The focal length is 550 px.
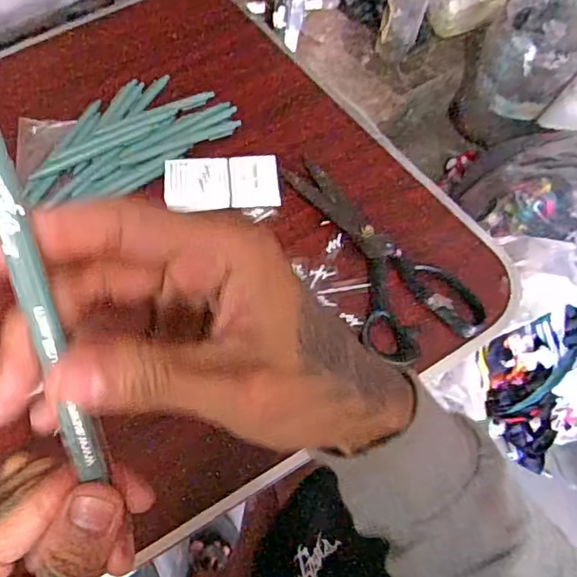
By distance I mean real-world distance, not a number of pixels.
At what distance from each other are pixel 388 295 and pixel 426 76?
1.173 m

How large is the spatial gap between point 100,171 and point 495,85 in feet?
3.833

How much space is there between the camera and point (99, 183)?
54.2cm

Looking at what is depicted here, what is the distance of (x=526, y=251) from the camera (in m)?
0.983

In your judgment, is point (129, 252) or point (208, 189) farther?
point (208, 189)

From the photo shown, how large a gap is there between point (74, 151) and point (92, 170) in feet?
0.120

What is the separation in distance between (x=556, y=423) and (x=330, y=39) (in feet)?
3.601

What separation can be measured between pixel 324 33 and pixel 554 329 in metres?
0.994

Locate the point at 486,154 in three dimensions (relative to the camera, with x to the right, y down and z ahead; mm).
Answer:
(454, -305, 1455)

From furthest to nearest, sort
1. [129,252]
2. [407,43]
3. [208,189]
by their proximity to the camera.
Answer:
[407,43] → [208,189] → [129,252]

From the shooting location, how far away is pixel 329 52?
1.586 m

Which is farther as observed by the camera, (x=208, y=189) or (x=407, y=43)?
(x=407, y=43)

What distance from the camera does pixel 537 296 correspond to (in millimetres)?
984

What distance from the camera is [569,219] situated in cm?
104.4

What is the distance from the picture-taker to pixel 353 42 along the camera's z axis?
154.3 centimetres

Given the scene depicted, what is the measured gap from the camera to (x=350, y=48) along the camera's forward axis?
1553 millimetres

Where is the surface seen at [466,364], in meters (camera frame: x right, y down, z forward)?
(0.309, 0.146, 1.046)

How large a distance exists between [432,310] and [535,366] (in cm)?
60.0

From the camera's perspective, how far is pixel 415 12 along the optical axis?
138.3cm

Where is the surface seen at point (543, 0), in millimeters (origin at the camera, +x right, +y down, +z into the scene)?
(549, -629, 1427)

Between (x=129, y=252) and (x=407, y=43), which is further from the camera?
(x=407, y=43)

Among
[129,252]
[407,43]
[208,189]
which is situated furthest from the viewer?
[407,43]

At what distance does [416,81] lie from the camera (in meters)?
1.547
